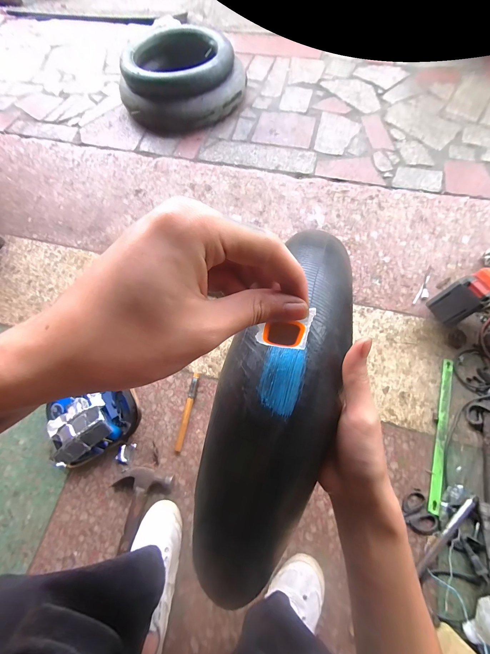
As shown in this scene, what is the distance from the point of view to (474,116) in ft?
3.273

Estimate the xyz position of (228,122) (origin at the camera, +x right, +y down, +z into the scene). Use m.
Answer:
(-0.063, -0.783, 1.017)

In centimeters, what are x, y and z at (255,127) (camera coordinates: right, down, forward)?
(4.0, -75.2, 100.3)

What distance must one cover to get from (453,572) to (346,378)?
2.068 feet

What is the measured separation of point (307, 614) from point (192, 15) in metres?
2.591

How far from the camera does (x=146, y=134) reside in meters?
1.021

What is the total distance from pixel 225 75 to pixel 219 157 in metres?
0.307

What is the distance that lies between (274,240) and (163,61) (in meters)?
1.395

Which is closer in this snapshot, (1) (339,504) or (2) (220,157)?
(1) (339,504)

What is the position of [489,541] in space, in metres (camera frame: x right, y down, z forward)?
(0.462, 0.404, 0.502)

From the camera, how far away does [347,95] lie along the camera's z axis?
1.053 metres

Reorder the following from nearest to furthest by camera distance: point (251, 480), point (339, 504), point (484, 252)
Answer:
point (251, 480)
point (339, 504)
point (484, 252)

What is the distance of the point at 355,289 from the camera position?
28.81 inches

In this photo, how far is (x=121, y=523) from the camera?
566 millimetres

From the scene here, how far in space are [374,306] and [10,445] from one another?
97.2 centimetres

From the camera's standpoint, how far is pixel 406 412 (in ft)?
2.002

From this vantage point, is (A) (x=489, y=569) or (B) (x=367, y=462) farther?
(A) (x=489, y=569)

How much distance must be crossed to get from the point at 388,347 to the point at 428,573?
445 mm

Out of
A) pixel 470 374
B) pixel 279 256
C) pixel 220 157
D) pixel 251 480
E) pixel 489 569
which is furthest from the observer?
pixel 220 157

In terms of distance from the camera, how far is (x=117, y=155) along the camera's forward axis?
0.955m

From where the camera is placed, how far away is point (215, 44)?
1006 mm

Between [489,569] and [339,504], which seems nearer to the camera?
[339,504]

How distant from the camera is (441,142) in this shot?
93.7 centimetres
